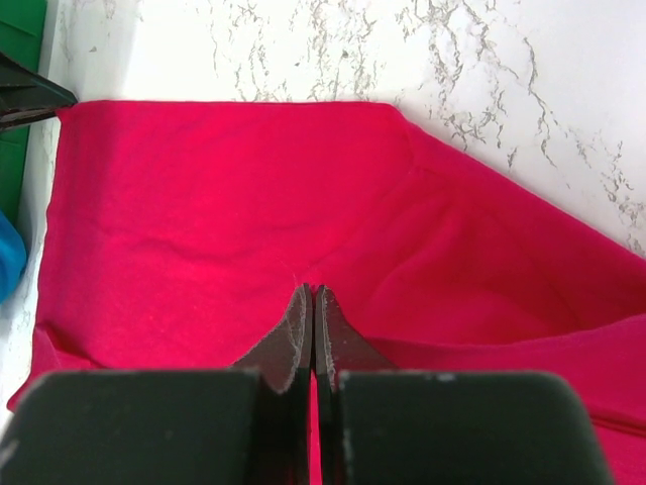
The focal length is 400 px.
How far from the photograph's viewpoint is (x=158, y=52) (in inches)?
13.78

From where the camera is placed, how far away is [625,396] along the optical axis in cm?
17.9

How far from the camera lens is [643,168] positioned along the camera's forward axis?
18.1 cm

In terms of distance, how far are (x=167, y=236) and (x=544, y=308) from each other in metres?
0.284

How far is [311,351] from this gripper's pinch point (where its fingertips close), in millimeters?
57

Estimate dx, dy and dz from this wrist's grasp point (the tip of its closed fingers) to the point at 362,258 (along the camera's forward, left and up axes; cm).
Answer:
(9.8, -2.8, 1.2)

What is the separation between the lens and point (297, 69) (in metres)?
0.277

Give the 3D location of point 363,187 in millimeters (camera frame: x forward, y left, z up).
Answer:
(248, -27, 35)

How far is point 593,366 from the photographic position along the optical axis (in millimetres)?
184

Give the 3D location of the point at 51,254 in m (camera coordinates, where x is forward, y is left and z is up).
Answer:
(0.423, 0.292, -0.012)

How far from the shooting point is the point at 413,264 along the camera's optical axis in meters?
0.230

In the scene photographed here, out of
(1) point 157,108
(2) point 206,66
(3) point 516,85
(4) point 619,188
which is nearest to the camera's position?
(4) point 619,188

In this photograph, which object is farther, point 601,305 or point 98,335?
point 98,335

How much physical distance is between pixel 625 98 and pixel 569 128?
0.025 metres

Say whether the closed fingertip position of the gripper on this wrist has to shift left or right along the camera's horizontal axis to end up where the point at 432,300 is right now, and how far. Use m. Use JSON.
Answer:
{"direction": "right", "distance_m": 0.065}

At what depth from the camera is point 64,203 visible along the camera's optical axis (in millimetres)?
415

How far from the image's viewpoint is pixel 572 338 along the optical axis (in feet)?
0.616

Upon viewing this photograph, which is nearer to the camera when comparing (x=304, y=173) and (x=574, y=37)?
(x=574, y=37)

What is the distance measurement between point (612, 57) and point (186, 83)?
29.5 cm

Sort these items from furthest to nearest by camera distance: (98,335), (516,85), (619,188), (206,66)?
1. (98,335)
2. (206,66)
3. (516,85)
4. (619,188)

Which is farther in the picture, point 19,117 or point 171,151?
point 19,117

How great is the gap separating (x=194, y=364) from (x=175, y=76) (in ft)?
0.800

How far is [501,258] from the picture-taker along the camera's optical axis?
0.208m

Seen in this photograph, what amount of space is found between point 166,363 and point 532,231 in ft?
0.967

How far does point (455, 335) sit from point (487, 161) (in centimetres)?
9.7

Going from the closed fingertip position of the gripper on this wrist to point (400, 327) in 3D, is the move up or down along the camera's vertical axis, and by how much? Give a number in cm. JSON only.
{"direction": "down", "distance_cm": 2.9}

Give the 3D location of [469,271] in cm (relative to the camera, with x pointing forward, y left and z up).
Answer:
(21.5, -8.1, -1.5)
